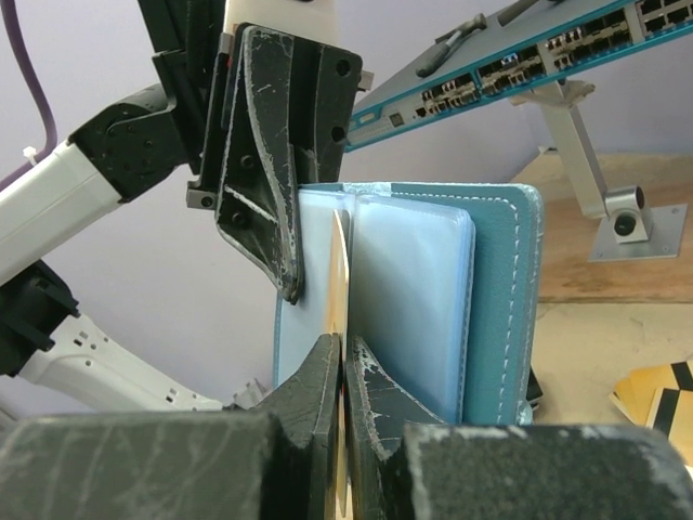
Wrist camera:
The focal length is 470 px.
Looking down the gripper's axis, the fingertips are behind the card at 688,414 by 0.091 metres.
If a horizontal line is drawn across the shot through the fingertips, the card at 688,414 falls below it.
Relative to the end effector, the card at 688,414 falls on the right.
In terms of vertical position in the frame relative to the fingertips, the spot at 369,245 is further up.
